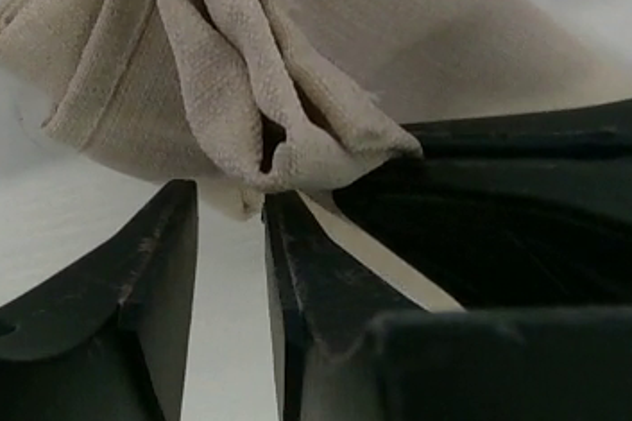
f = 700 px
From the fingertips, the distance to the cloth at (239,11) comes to 1.6 in.
